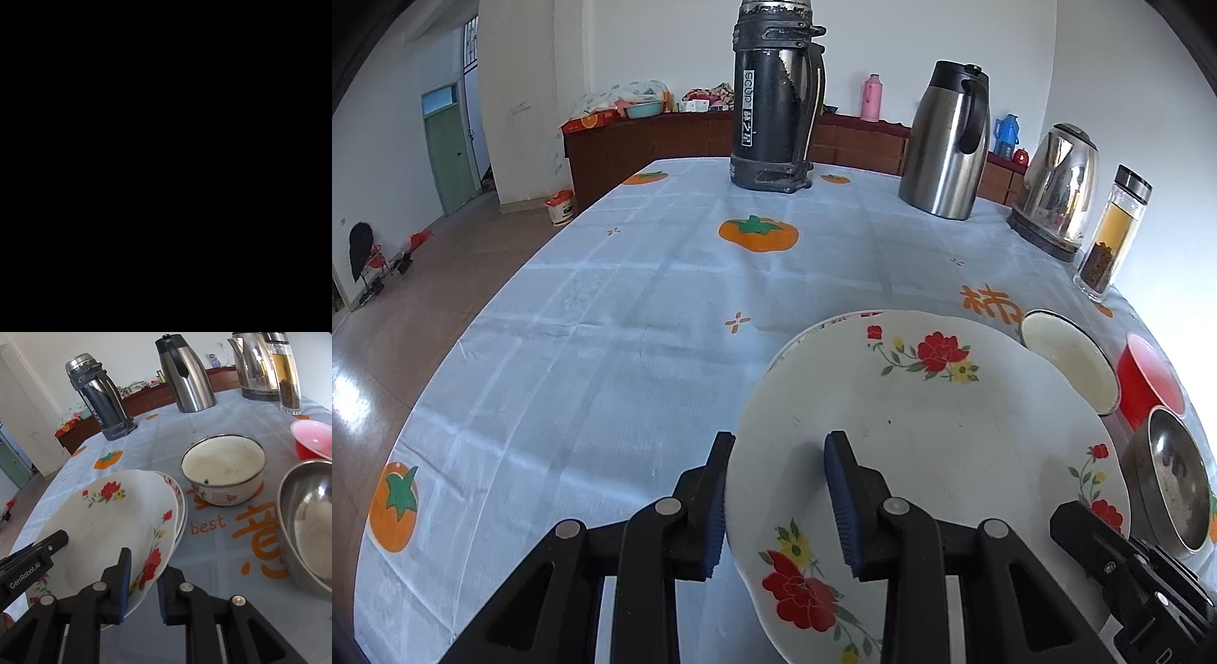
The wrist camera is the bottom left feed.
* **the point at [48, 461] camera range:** 314.8 cm
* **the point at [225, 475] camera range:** 23.6 cm
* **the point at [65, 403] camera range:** 228.6 cm
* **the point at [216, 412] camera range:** 42.5 cm
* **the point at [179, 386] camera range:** 43.9 cm
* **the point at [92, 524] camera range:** 18.3 cm
